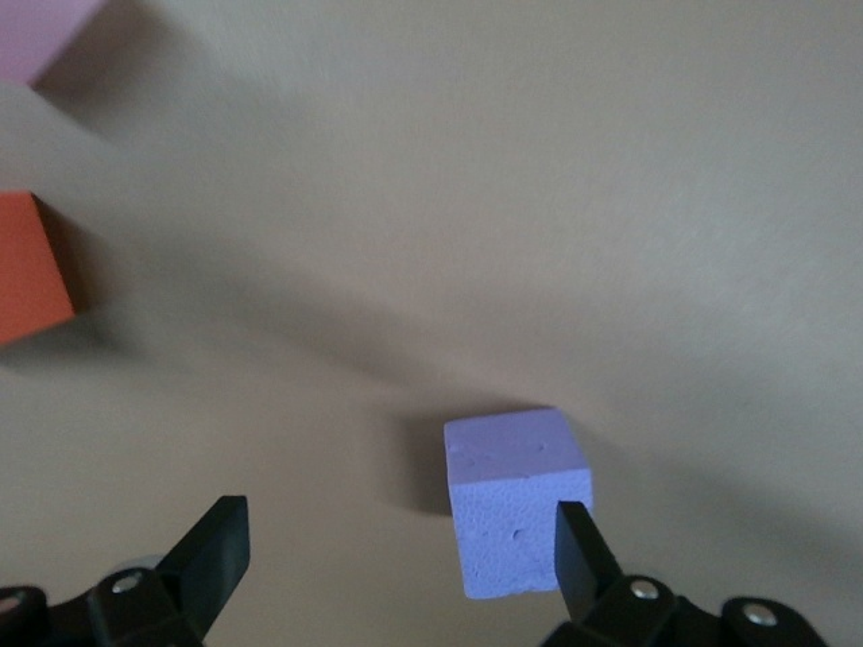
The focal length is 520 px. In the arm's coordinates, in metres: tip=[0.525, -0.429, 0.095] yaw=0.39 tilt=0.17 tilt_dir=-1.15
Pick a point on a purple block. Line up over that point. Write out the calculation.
Purple block: pixel (514, 464)
Spot straight below the gripper: (413, 400)
Gap right in the image ≈ 0.044 m
Gap up in the image ≈ -0.009 m
Image right, in the arm's axes = (cos(yaw), sin(yaw)) = (cos(0.39), sin(0.39)) = (0.925, 0.380)
Image up, in the arm's axes = (-sin(yaw), cos(yaw)) = (-0.380, 0.925)
Move = gap right · image right + gap up · image up = 0.044 · (0.925, 0.380) + (-0.009) · (-0.380, 0.925) = (0.044, 0.008) m
Target = tip + move = (0.525, -0.429) + (0.044, 0.008) = (0.569, -0.421) m
Length of the move = √(0.044² + 0.008²) = 0.045 m
Already lined up (within 0.02 m)? 0.045 ≥ 0.02, so no
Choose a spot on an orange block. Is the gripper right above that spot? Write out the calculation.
Orange block: pixel (34, 297)
Spot straight below the gripper: (413, 400)
Gap right in the image ≈ -0.165 m
Gap up in the image ≈ 0.061 m
Image right, in the arm's axes = (cos(yaw), sin(yaw)) = (cos(0.39), sin(0.39)) = (0.925, 0.380)
Image up, in the arm's axes = (-sin(yaw), cos(yaw)) = (-0.380, 0.925)
Move = gap right · image right + gap up · image up = -0.165 · (0.925, 0.380) + 0.061 · (-0.380, 0.925) = (-0.176, -0.006) m
Target = tip + move = (0.525, -0.429) + (-0.176, -0.006) = (0.349, -0.435) m
Length of the move = √((-0.176)² + (-0.006)²) = 0.176 m
Lined up (within 0.02 m)? 0.176 ≥ 0.02, so no
